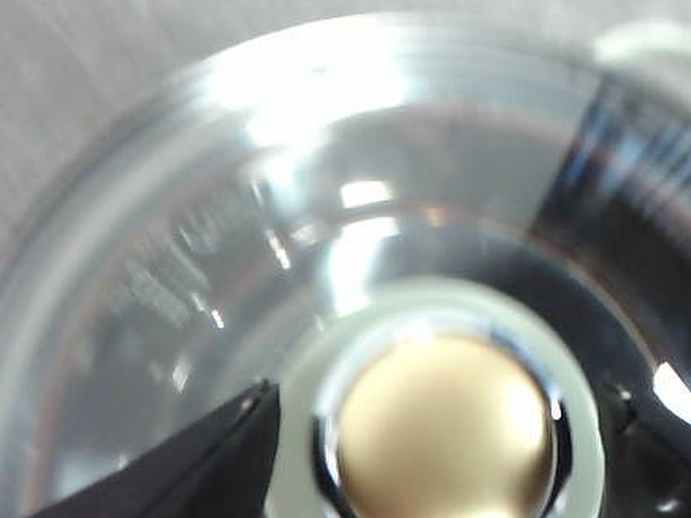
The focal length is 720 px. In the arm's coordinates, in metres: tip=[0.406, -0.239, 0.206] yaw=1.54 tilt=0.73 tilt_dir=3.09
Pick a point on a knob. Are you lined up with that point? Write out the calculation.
Knob: pixel (441, 450)
Going straight down, the gripper lands at: (437, 401)
Offset right in the picture ≈ 0.000 m
Offset up in the picture ≈ -0.010 m
Picture right, in the arm's axes = (cos(yaw), sin(yaw)) = (cos(1.54), sin(1.54)) = (0.031, 1.000)
Picture up, in the arm's axes = (-sin(yaw), cos(yaw)) = (-1.000, 0.031)
Move = offset right * picture right + offset up * picture up = 0.000 * (0.031, 1.000) + (-0.010) * (-1.000, 0.031) = (0.010, 0.000) m
Goal = tip + move = (0.406, -0.239) + (0.010, 0.000) = (0.416, -0.239) m
Distance to move = sqrt(0.010^2 + 0.000^2) = 0.010 m
Lined up (within 0.02 m)? 0.010 < 0.02, so yes
